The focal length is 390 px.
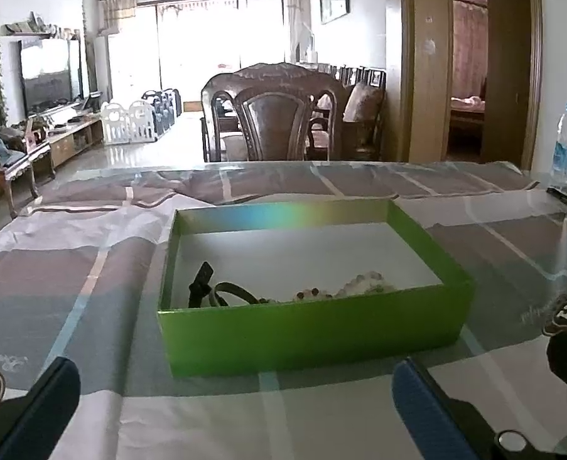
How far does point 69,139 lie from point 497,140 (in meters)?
4.470

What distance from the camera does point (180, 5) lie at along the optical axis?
504.4 cm

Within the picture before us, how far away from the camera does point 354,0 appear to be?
329.5cm

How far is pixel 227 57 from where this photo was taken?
544.8 cm

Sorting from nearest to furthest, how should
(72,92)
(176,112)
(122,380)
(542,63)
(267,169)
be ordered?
(122,380), (267,169), (542,63), (72,92), (176,112)

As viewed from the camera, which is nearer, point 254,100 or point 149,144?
point 254,100

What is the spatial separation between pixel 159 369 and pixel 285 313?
0.128 m

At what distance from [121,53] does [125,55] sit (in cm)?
7.5

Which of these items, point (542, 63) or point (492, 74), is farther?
point (492, 74)

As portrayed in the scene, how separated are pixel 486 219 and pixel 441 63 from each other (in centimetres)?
197.9

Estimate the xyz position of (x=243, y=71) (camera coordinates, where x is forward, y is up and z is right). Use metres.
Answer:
(1.157, 0.505, -0.117)

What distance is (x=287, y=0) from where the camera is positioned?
5193mm

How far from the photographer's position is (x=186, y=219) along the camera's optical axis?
1.521 ft

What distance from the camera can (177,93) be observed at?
542.8 centimetres

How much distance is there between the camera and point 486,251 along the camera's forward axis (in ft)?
1.755

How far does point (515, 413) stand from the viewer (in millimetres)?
264

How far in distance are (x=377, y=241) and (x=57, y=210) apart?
572 millimetres

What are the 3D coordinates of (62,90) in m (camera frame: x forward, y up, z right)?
(4.300, 1.917, -2.873)

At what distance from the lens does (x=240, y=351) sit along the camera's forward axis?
302 mm

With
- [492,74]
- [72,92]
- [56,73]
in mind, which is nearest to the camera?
[492,74]

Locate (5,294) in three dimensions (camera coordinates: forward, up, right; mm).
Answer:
(397, -80, -353)

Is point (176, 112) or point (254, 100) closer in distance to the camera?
point (254, 100)

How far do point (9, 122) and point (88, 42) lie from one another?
7.912ft
